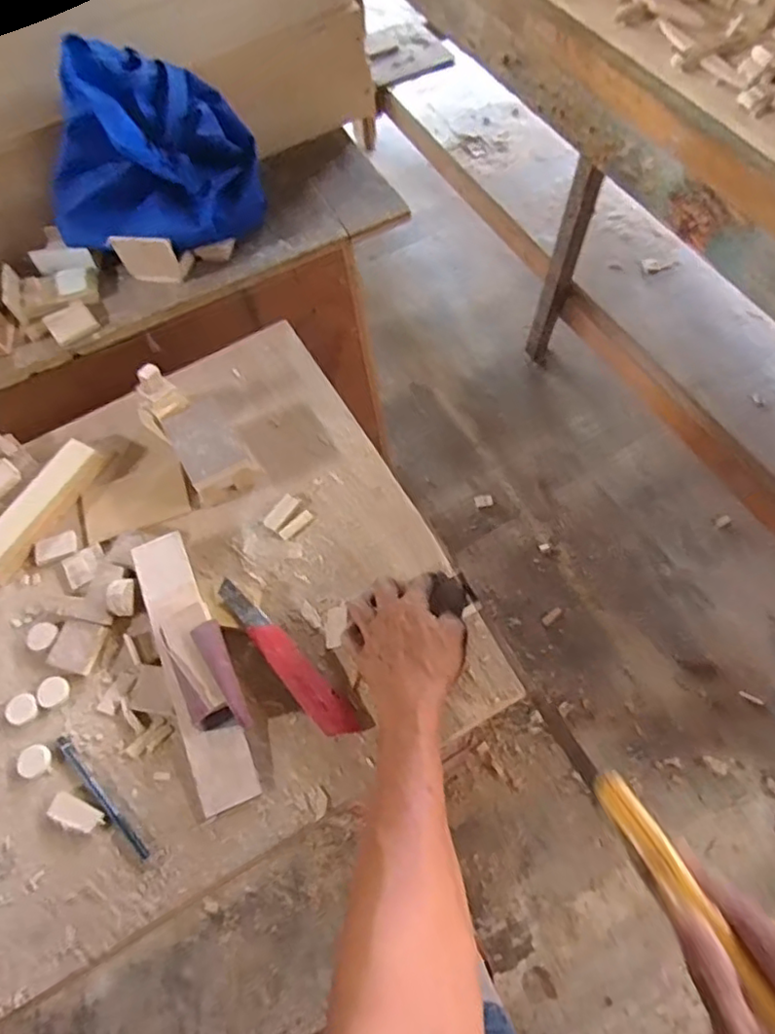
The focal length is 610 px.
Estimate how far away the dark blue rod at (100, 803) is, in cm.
53.6
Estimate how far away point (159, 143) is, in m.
0.67
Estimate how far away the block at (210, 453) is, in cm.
66.0
